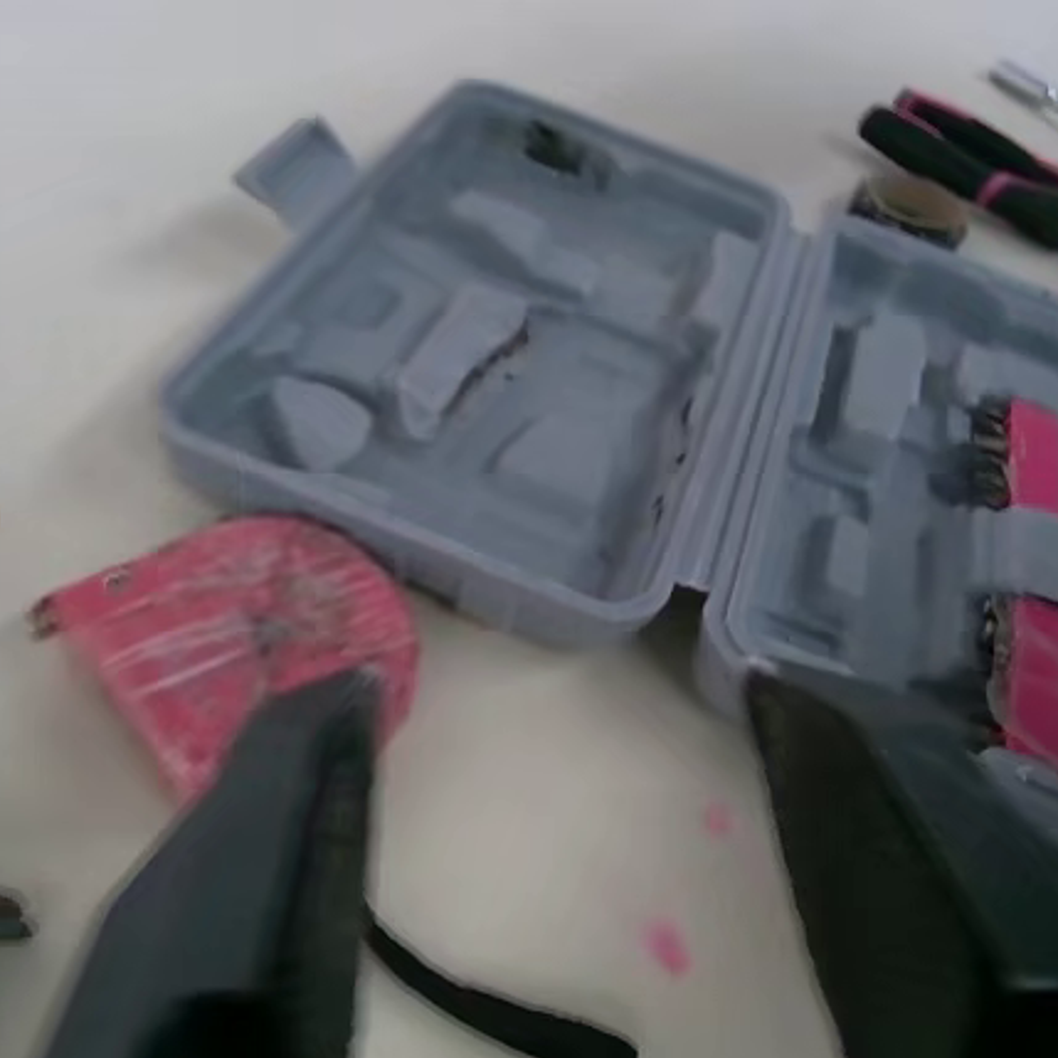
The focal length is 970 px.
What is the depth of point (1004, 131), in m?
0.423
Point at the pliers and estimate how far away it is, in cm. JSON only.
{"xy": [935, 141], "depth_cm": 38.5}
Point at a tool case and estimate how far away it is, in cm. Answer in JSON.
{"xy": [548, 356], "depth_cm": 26.8}
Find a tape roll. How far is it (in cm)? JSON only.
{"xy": [908, 203], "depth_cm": 35.7}
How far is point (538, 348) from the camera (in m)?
0.269
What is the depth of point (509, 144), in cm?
32.5
